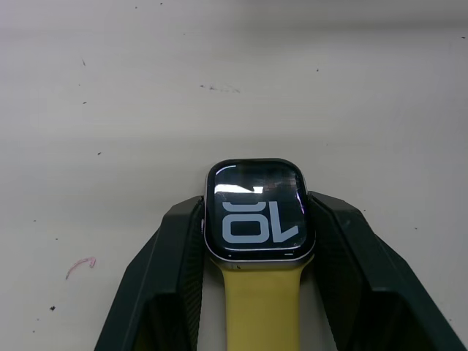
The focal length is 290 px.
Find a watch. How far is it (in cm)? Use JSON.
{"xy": [259, 230], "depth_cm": 8.7}
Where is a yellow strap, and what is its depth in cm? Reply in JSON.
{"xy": [262, 297], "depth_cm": 8.2}
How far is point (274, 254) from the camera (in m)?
0.083
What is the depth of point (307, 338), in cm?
9.2
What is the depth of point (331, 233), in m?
0.075
